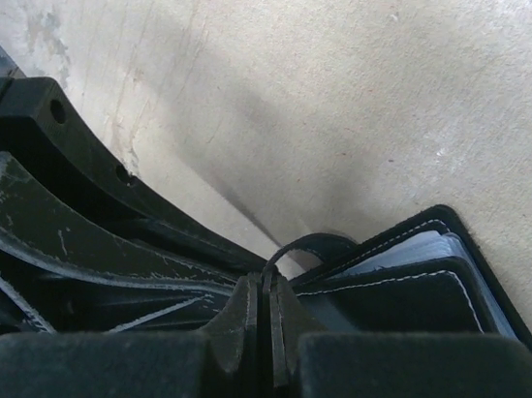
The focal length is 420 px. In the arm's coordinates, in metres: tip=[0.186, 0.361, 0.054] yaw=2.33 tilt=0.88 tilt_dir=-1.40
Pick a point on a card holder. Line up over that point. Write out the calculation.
Card holder: at (405, 305)
Spot straight below the gripper: (336, 227)
Error right in the picture ≈ 0.047 m
Error up in the picture ≈ 0.001 m
Picture right, in the arm's axes = (cos(yaw), sin(yaw)) = (cos(2.33), sin(2.33)) = (-0.688, 0.725)
Picture up, in the arm's axes = (-sin(yaw), cos(yaw)) = (-0.725, -0.688)
Move = error right × picture right + error up × picture up = 0.047 × (-0.688, 0.725) + 0.001 × (-0.725, -0.688) = (-0.033, 0.033) m
New position = tip + move = (0.186, 0.361) + (-0.033, 0.033) = (0.153, 0.394) m
Length of the move = √((-0.033)² + 0.033²) = 0.047 m
Lined up to begin with (within 0.02 m)? 0.047 ≥ 0.02, so no
